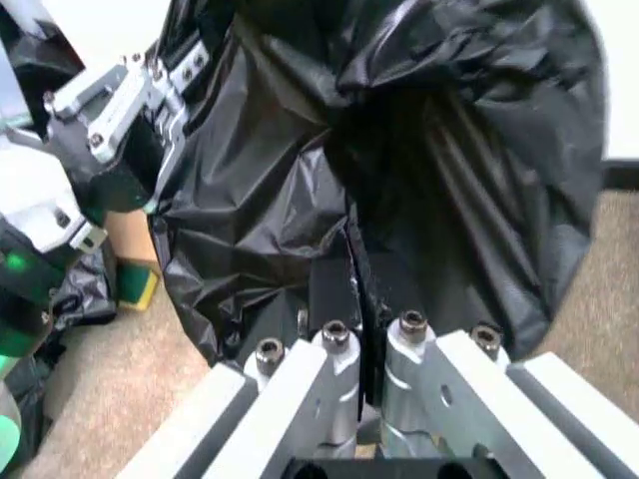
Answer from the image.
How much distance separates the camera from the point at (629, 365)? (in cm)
Approx. 44.1 cm
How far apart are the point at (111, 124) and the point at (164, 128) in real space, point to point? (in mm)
Approx. 31 mm
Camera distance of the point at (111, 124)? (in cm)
Approx. 16.2 cm
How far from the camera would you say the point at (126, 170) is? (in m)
Approx. 0.171 m
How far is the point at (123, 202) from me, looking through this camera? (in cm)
Approx. 18.2 cm
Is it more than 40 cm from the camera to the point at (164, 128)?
No
